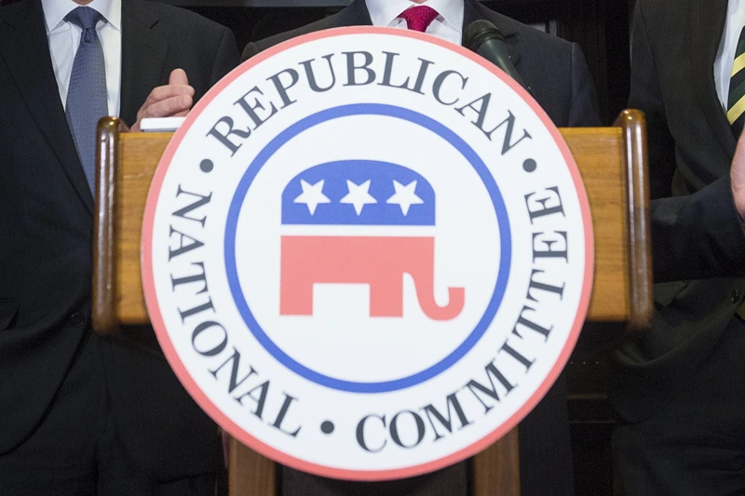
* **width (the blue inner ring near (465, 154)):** 0.27 m.
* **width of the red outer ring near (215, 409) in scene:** 0.43 m.
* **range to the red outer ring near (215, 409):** 1.19 m.
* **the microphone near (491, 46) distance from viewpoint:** 1.47 m.
